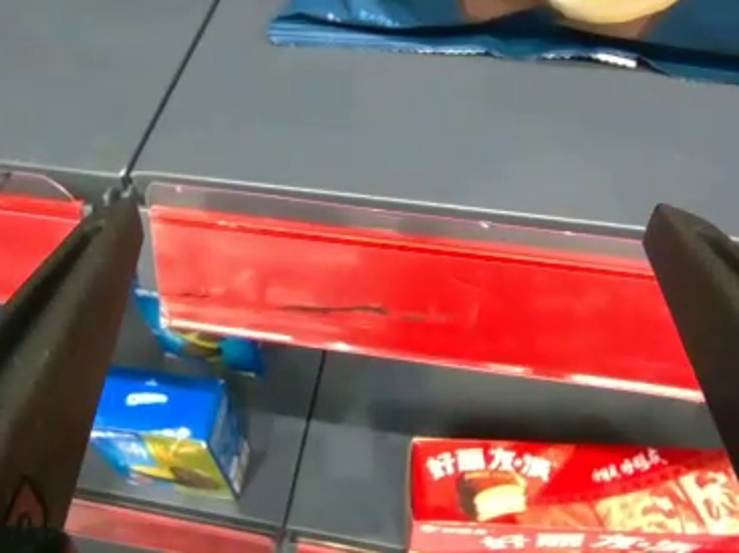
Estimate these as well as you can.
What's the distance to point (303, 284) from the camera position? Tell me briefly.
=> From the lens, point (303, 284) is about 194 mm away.
Quick check: how far is point (653, 143) from point (303, 284)? Tell me briefly.
=> A string stretched from point (653, 143) to point (303, 284) would measure 111 mm.
Looking at this photo, what's the depth of point (17, 252)? Tell me briefly.
=> Measured from the camera, point (17, 252) is 206 mm away.
Which lies at a shorter distance from the camera: point (87, 171) or point (182, 499)? Tell me briefly.
=> Looking at point (87, 171) and point (182, 499), what sits nearer the lens is point (87, 171).
Distance of point (653, 143) from camera < 100 mm?
=> no
Does point (164, 348) appear deeper in the image than point (331, 304)?
=> yes
how far is it point (17, 252) to point (331, 304)
Tell me briefly.
=> distance from point (17, 252) to point (331, 304) is roughly 103 mm
distance from point (182, 499) to point (164, 348)? Tell me briefly.
=> Straight-line distance, point (182, 499) to point (164, 348): 119 mm.
